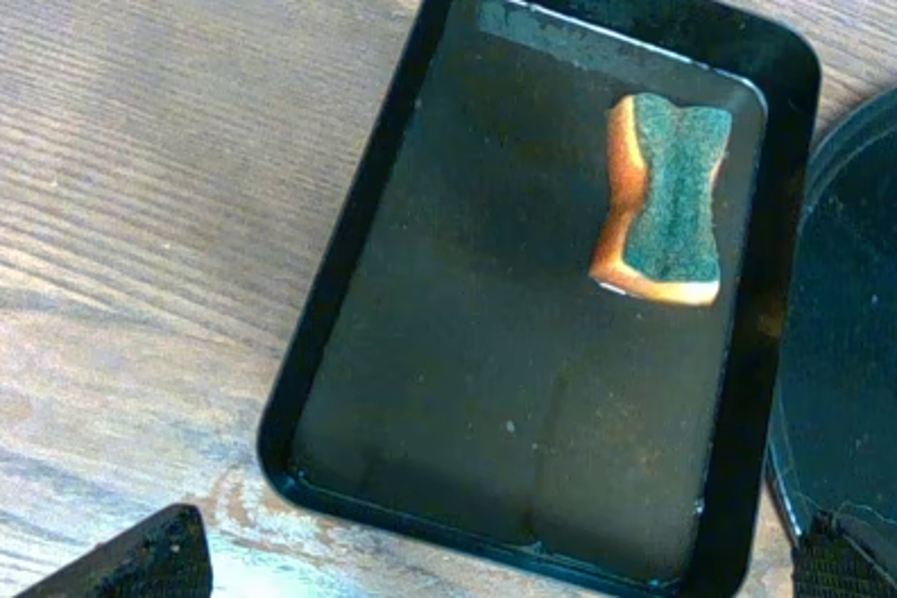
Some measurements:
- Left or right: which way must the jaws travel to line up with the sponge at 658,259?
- right
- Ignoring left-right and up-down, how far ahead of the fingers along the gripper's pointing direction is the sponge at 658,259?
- approximately 22.0 cm
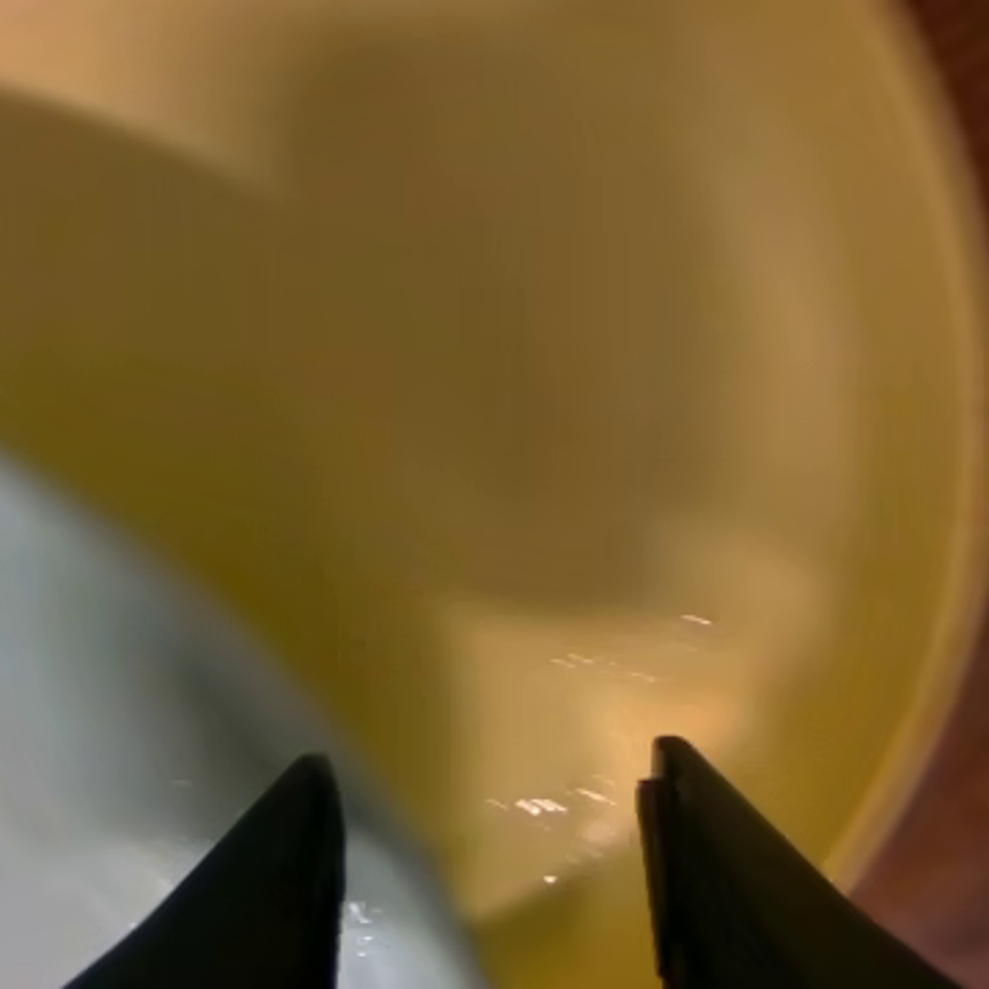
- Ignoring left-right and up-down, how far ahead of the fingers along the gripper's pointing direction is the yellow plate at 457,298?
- approximately 4.3 cm
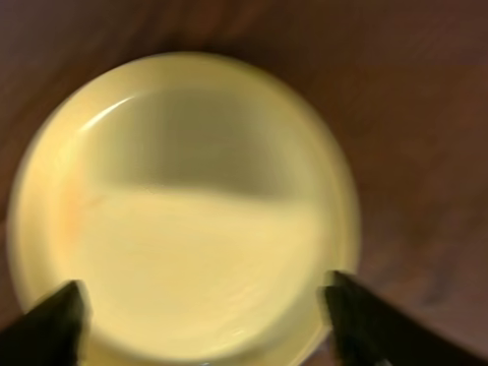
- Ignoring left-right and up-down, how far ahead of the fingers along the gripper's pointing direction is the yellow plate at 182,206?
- approximately 9.5 cm
